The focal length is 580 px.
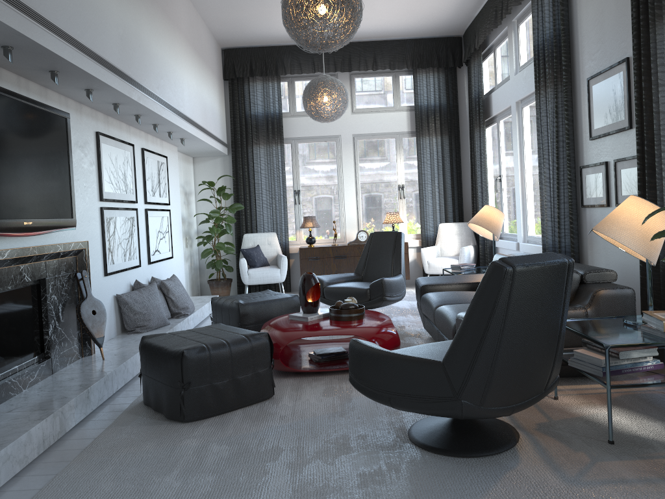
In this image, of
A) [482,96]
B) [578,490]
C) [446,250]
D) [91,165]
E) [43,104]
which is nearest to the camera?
[578,490]

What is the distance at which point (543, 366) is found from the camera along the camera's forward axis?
2.23 m

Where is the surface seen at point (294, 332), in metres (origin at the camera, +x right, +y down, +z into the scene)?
(-0.24, 0.67, 3.60)

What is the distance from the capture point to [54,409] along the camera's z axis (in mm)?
2731

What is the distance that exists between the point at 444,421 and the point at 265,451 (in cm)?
79

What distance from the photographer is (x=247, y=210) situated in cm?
768

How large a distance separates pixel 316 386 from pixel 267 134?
4.89 meters

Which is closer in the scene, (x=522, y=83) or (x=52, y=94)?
(x=52, y=94)

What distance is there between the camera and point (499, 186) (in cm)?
697

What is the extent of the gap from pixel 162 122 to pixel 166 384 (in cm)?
276

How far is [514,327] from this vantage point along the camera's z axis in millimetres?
2079

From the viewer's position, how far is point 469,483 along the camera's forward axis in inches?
82.5

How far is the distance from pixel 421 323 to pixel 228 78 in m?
4.40

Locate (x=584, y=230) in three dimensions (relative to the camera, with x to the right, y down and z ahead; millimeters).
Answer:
(1992, 31, 4543)

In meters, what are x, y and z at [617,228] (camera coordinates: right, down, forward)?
(1.32, 0.01, 2.66)

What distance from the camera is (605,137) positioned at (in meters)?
4.13

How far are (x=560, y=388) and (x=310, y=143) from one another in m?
5.36

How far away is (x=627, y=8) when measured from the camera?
3.74 metres

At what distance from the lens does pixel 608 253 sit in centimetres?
418

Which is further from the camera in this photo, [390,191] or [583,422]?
[390,191]

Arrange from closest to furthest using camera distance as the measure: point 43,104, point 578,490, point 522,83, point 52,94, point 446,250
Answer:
point 578,490 < point 43,104 < point 52,94 < point 522,83 < point 446,250

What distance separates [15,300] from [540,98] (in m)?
4.31

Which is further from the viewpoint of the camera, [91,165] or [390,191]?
[390,191]
